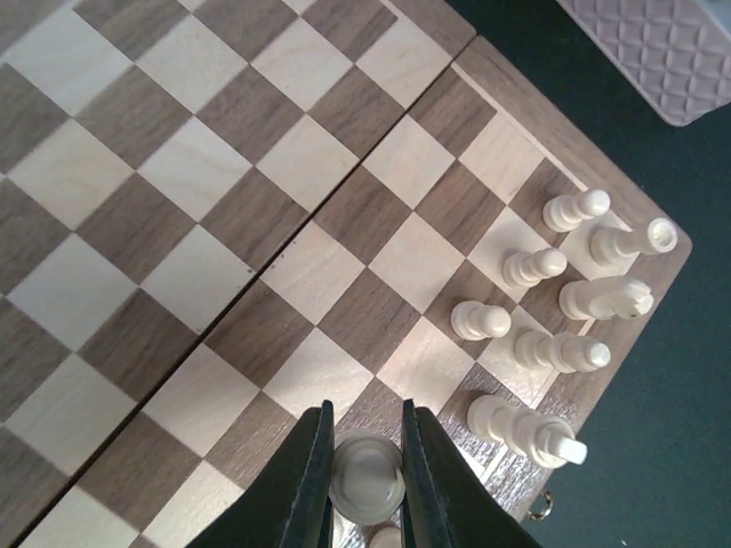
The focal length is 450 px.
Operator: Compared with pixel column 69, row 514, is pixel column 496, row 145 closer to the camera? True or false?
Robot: False.
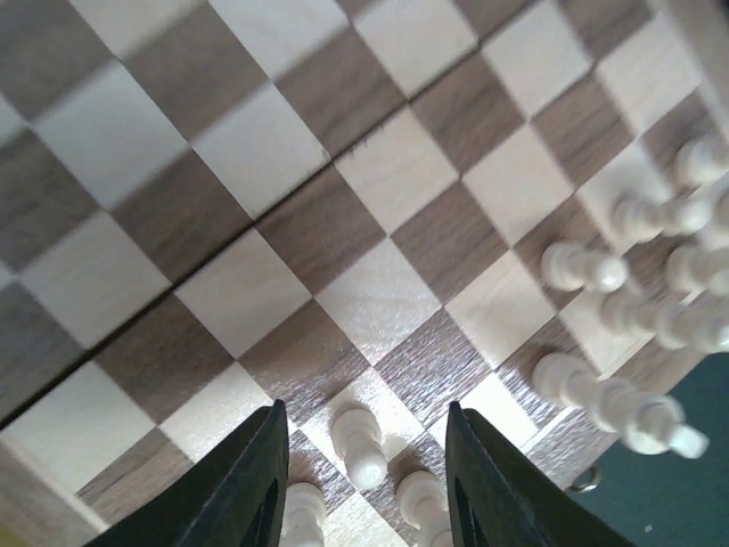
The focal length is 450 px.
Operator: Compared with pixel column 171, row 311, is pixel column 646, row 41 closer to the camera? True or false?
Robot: False.
